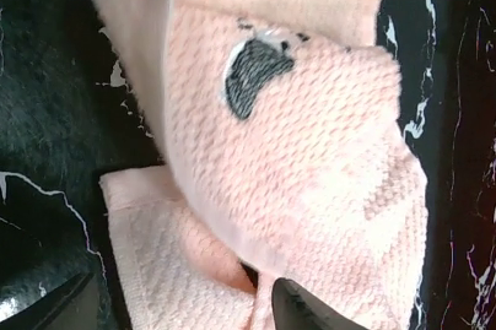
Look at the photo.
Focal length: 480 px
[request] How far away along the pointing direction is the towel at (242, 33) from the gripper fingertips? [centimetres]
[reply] 8 centimetres forward.
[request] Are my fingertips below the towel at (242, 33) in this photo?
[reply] Yes.
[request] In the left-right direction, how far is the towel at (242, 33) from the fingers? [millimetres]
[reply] Close to 19 millimetres to the right.
